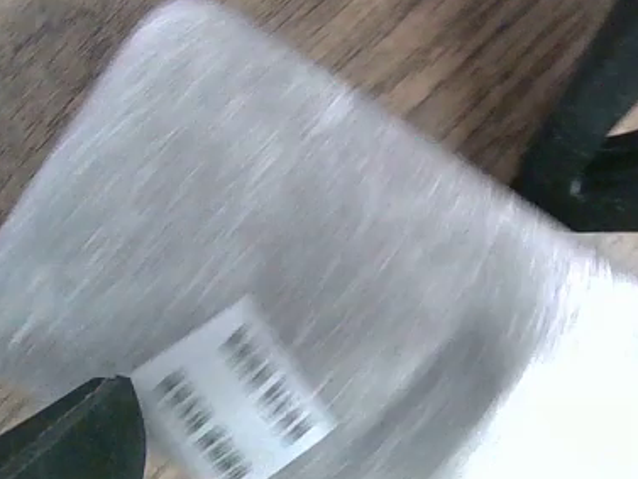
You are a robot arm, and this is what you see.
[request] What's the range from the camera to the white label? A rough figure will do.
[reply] 10 cm.
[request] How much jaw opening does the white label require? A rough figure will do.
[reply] 2 cm.
